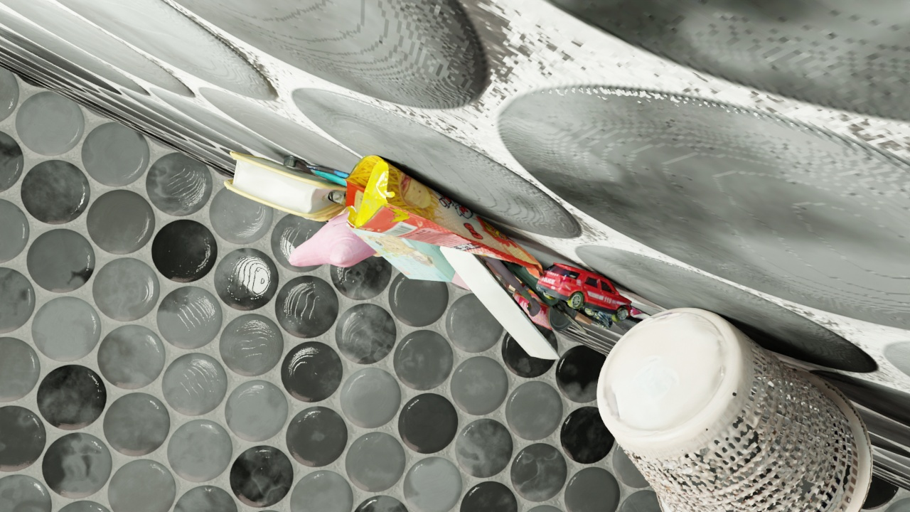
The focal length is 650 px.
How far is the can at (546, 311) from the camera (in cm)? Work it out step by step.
Opposite edges: (512, 294), (573, 323)
Real size across the line of sight ≈ 11.1 cm
Size in pixels = √((573 - 512)² + (323 - 294)²) = 68 px
Distance from the camera = focal length · real size / size in pixels = 650 · 11.1 / 68 = 106.1 cm
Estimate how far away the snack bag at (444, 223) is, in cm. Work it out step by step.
Opposite edges: (353, 168), (539, 276)
Real size across the line of sight ≈ 22.6 cm
Size in pixels = √((539 - 353)² + (276 - 168)²) = 215 px
Distance from the camera = focal length · real size / size in pixels = 650 · 22.6 / 215 = 68.3 cm
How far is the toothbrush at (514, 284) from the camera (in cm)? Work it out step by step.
Opposite edges: (488, 257), (537, 314)
Real size across the line of sight ≈ 10.4 cm
Size in pixels = √((537 - 488)² + (314 - 257)²) = 75 px
Distance from the camera = focal length · real size / size in pixels = 650 · 10.4 / 75 = 90.1 cm
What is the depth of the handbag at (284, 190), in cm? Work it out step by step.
Opposite edges: (234, 170), (343, 208)
Real size across the line of sight ≈ 17.7 cm
Size in pixels = √((343 - 234)² + (208 - 170)²) = 115 px
Distance from the camera = focal length · real size / size in pixels = 650 · 17.7 / 115 = 100.0 cm
